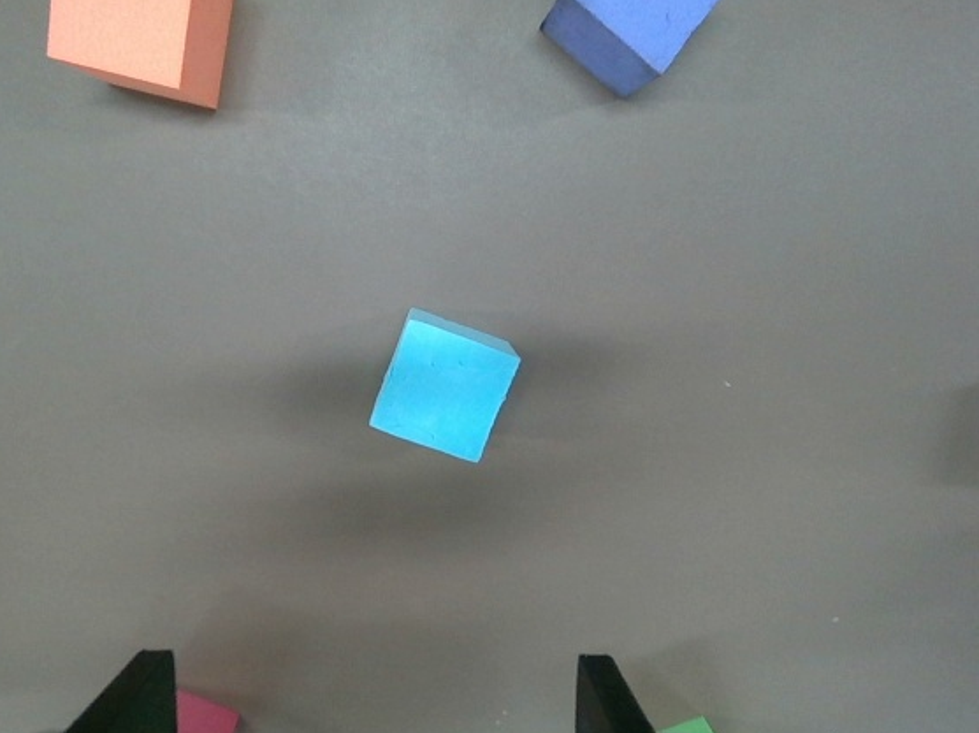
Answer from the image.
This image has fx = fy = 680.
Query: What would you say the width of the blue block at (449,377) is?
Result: about 6.0 cm
